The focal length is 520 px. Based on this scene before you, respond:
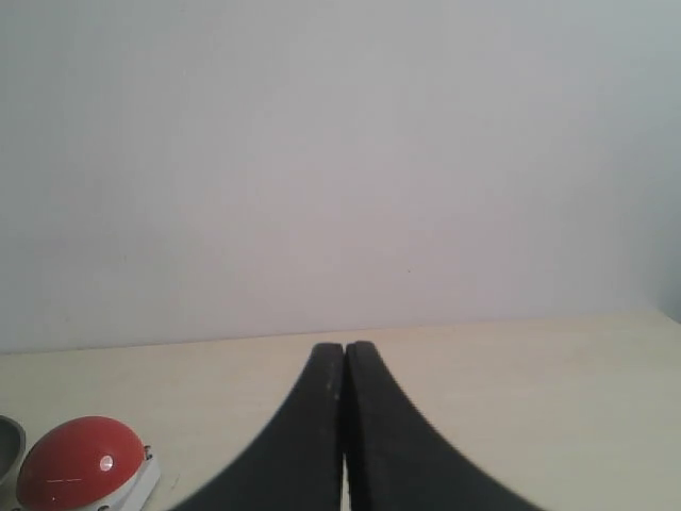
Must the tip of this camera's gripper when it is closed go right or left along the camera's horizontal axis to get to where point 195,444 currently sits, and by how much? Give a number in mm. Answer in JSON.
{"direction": "left", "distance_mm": 131}

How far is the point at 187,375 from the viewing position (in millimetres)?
581

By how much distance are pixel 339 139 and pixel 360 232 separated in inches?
4.37

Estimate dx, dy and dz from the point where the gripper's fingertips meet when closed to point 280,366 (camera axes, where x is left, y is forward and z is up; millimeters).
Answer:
(68, 470, -115)

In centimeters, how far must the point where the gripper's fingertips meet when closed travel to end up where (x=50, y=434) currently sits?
33.9

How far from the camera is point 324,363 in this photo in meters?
0.104

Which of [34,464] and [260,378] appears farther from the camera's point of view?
[260,378]

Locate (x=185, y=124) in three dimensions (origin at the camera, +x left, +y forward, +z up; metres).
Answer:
(0.158, 0.543, 0.114)

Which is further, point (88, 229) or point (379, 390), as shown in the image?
point (88, 229)

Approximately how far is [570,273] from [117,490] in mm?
540

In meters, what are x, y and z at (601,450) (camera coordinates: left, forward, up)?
(-0.221, 0.445, -0.182)

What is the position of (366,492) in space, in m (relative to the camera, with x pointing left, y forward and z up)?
(-0.003, 0.067, -0.033)

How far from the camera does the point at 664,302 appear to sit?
0.680 metres

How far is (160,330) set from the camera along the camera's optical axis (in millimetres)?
631

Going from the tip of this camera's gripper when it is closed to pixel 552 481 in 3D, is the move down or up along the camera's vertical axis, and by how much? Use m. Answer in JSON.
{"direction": "down", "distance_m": 0.161}

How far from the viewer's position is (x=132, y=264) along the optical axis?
59.7cm

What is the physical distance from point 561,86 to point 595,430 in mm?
345

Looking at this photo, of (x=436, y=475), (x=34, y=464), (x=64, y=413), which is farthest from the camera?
(x=64, y=413)

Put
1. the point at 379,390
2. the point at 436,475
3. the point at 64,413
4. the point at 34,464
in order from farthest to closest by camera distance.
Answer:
the point at 64,413 → the point at 34,464 → the point at 379,390 → the point at 436,475

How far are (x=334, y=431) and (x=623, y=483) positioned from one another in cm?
42.4

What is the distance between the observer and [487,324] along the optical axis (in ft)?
2.200

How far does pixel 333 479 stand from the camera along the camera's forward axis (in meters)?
0.068

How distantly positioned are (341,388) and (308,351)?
1.752ft

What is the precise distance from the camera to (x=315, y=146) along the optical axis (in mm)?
564

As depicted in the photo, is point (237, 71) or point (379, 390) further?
point (237, 71)

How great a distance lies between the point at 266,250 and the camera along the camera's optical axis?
0.605 metres

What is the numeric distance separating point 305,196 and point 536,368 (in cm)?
31.4
